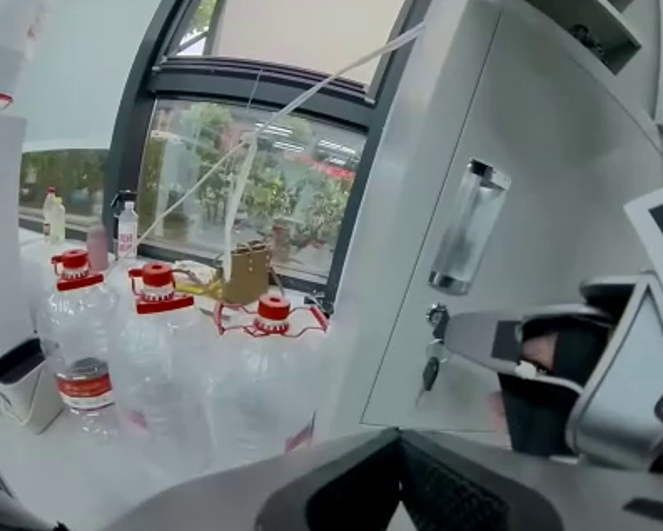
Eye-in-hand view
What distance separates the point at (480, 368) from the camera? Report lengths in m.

0.21 meters

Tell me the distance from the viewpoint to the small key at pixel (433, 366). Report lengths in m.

0.20 meters

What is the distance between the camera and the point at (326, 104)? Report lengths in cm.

80 centimeters

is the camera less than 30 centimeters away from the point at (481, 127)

yes

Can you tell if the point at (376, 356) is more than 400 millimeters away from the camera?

no

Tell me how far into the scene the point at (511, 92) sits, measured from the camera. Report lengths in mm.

154 millimeters

